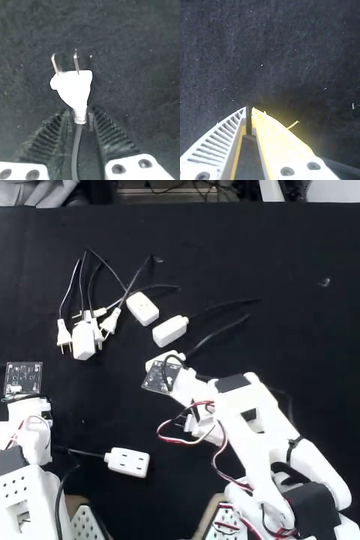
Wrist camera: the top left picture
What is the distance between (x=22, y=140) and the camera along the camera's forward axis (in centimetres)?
12.8

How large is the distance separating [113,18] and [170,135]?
0.303ft

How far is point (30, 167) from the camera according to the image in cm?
7.2

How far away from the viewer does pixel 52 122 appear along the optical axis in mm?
104

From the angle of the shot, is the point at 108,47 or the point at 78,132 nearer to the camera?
the point at 108,47

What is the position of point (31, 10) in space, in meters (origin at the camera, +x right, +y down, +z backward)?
(-0.031, -0.042, -0.090)

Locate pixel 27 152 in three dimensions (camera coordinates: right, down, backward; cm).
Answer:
(-3.0, 3.0, -8.2)

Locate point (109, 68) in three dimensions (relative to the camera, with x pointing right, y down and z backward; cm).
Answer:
(1.2, -1.3, -10.4)

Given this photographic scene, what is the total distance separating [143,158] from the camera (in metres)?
0.076

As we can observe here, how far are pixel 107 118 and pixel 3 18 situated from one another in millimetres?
82

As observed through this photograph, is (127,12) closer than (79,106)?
Yes

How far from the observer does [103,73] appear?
105mm

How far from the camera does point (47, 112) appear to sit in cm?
11.7

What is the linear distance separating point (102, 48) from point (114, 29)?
0.012m

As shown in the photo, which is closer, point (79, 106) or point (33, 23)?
point (33, 23)

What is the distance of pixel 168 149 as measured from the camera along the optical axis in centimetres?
13.2

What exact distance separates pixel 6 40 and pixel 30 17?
20 millimetres

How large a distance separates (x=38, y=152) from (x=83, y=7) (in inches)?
3.04

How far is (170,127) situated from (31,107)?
0.099 m

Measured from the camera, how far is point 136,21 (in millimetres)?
92

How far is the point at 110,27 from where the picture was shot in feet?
0.307
